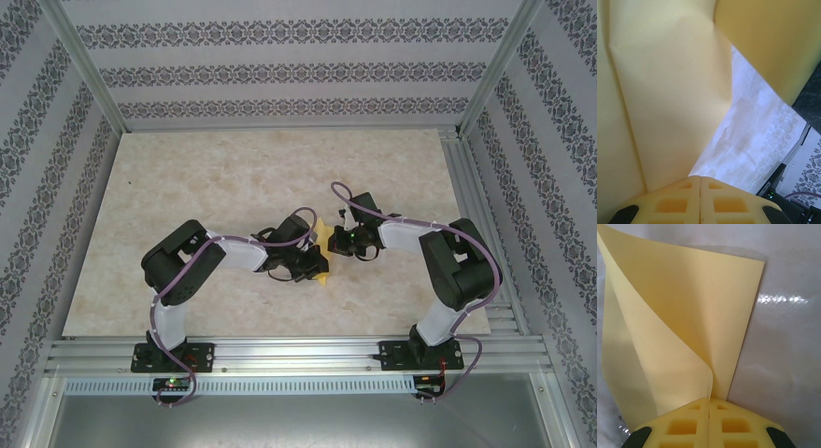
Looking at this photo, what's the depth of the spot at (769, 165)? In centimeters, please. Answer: 29.3
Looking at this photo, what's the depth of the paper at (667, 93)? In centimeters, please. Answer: 6.5
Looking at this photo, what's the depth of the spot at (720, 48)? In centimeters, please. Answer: 7.7
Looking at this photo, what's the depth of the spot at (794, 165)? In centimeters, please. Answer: 62.8
